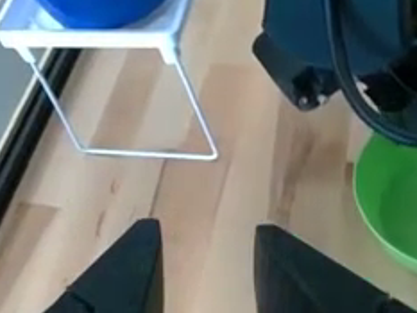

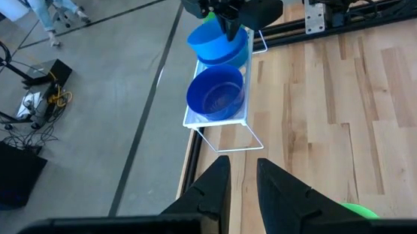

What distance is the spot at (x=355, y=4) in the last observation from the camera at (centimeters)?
Roughly 66.5 cm.
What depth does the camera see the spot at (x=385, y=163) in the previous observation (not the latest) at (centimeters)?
The depth is 42.5 cm.
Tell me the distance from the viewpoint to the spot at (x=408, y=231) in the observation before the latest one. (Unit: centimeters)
The spot at (x=408, y=231) in the observation before the latest one sits about 41.0 cm away.
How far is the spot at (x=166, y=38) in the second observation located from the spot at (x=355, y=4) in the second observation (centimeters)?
224.4 cm
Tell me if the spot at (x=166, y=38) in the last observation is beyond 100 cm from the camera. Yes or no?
yes
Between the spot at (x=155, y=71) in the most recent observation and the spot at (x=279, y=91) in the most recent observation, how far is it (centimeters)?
Looks like 196.4 cm.
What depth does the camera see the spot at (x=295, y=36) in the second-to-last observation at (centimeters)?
Roughly 26.9 cm from the viewpoint.
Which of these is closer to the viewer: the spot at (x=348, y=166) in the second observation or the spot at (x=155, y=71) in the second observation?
Looks like the spot at (x=348, y=166) in the second observation.
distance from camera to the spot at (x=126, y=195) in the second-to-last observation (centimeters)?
Depth: 47.5 cm.
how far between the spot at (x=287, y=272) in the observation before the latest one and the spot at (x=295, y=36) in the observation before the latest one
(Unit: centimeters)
Roughly 19.9 cm in a straight line.
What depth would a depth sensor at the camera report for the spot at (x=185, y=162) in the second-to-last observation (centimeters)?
Roughly 48.2 cm.
